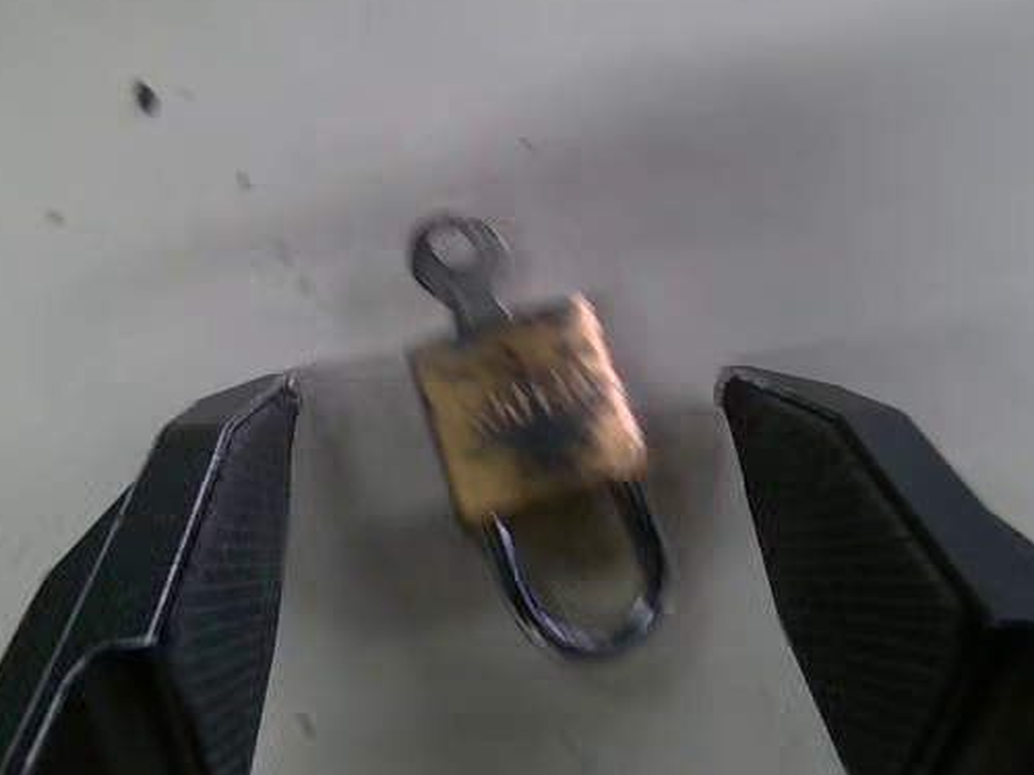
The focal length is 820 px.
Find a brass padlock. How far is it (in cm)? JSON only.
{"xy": [534, 422], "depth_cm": 9.3}
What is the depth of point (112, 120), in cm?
11.5
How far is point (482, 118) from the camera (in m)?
0.111
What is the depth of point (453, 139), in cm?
11.0
